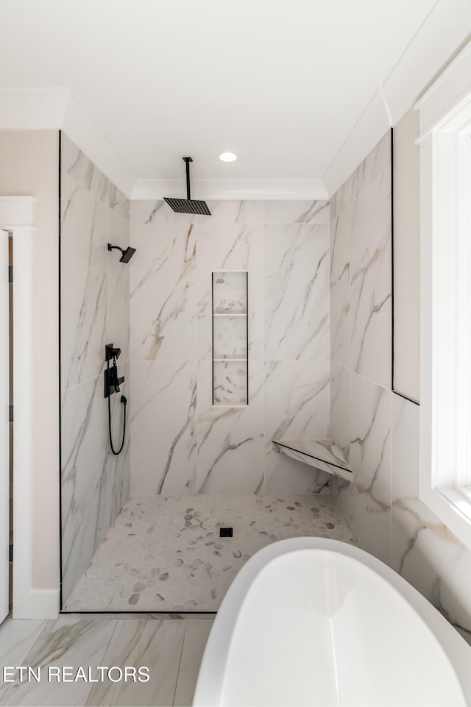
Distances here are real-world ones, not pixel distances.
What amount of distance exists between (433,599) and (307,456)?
124 centimetres

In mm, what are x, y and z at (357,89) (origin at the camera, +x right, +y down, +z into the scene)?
(532, -1155, 1695)

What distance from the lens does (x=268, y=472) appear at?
3000 millimetres

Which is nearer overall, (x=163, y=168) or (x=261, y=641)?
(x=261, y=641)

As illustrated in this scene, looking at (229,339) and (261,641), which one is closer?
(261,641)

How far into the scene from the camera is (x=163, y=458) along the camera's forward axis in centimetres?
298

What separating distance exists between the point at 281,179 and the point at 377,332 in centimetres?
145

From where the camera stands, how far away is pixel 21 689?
56.6 inches

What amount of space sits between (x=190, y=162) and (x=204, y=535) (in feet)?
7.75

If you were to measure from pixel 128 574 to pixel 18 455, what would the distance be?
34.9 inches

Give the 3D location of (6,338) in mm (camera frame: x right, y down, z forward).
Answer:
(-1052, -68, 1786)

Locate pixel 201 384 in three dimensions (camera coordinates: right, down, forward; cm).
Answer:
(-26, 24, 297)

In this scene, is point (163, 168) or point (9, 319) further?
point (163, 168)

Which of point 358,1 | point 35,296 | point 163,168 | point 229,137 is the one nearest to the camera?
point 358,1

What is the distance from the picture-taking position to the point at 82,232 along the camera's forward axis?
6.79 ft

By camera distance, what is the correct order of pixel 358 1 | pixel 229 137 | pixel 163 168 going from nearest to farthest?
pixel 358 1 → pixel 229 137 → pixel 163 168

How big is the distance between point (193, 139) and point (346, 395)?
5.86ft

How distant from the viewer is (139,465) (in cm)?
300

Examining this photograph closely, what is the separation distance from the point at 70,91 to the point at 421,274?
168 centimetres

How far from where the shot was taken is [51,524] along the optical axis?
5.95 ft

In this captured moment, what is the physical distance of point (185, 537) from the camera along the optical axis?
2.44 metres

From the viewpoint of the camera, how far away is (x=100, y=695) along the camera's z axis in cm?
143

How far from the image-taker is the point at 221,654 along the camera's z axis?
105 cm
